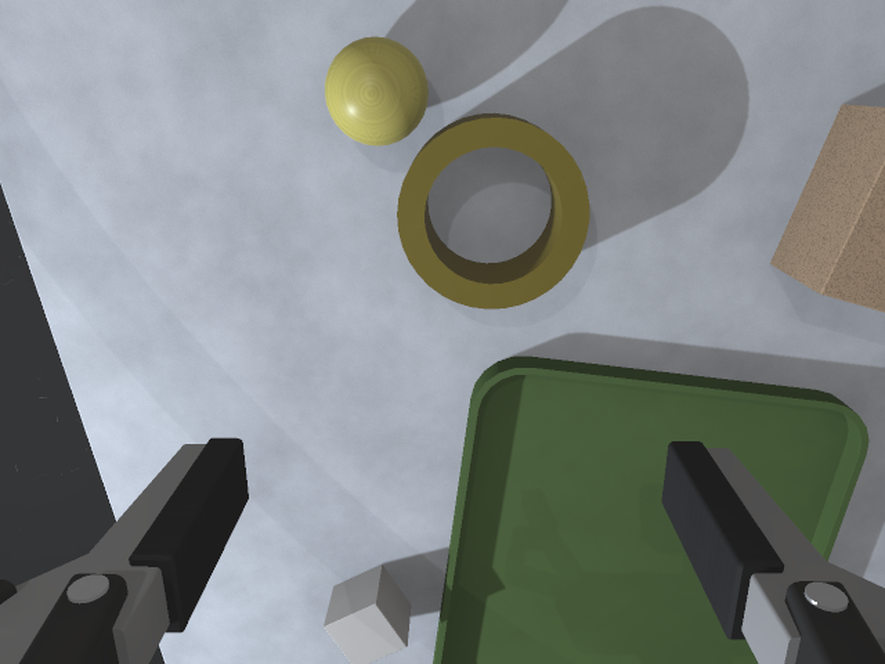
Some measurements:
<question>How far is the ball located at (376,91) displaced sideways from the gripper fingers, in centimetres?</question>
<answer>Left: 4.1 centimetres</answer>
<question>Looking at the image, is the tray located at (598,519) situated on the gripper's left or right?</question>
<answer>Right</answer>
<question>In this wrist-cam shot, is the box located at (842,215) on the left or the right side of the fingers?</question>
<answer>Right</answer>
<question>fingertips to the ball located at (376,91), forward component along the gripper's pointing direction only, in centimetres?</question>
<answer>27.2 centimetres</answer>
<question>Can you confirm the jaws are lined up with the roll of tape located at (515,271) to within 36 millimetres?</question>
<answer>No</answer>
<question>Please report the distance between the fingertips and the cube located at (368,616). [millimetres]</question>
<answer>410 millimetres</answer>
